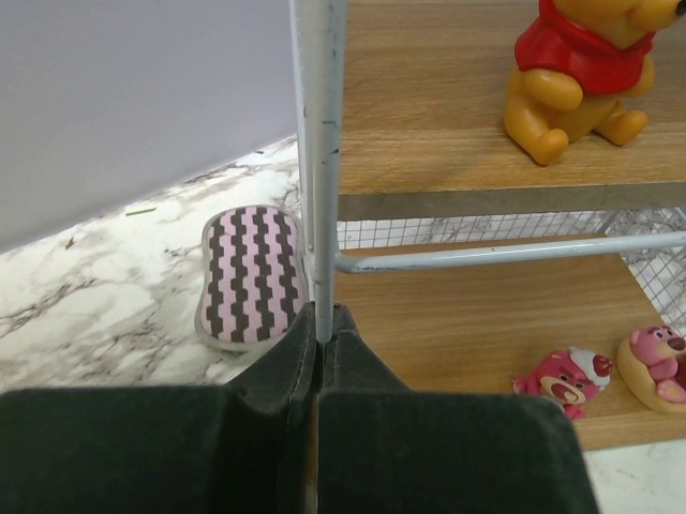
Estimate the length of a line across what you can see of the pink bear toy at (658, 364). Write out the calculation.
Physical size ≈ 4.9 cm
Edge pixels: (658, 327), (658, 396)
Apparent size = 396 - 327 = 69 px
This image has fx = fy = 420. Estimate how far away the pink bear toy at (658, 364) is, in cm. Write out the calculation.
Depth = focal length * physical size / apparent size = 420 * 4.9 / 69 = 29.8 cm
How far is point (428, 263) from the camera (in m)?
0.138
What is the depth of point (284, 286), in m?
0.347
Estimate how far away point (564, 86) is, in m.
0.156
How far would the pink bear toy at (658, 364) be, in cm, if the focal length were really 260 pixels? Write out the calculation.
Depth = focal length * physical size / apparent size = 260 * 4.9 / 69 = 18.5 cm
